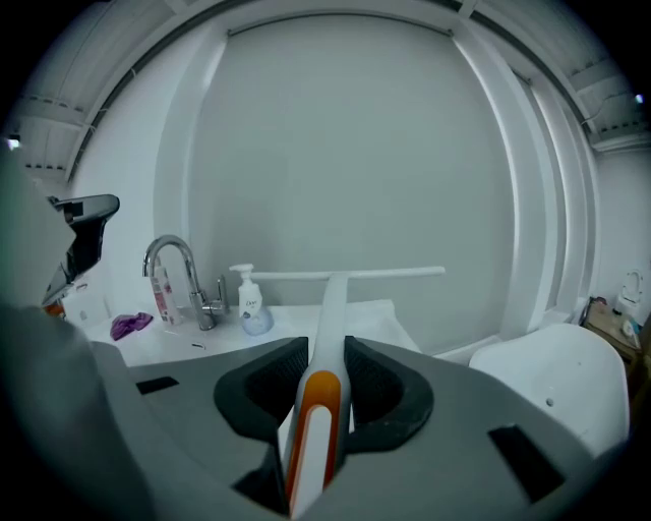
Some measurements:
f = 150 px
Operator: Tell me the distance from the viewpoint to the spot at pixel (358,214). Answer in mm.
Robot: 474 millimetres.
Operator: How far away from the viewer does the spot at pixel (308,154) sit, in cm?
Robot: 44.8 centimetres.
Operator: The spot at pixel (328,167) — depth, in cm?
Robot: 45.3 centimetres.
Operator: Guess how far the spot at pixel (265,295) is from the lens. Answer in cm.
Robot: 54.2 centimetres.
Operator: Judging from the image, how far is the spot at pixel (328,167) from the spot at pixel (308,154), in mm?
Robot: 82 millimetres.
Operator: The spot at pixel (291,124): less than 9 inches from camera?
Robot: No.
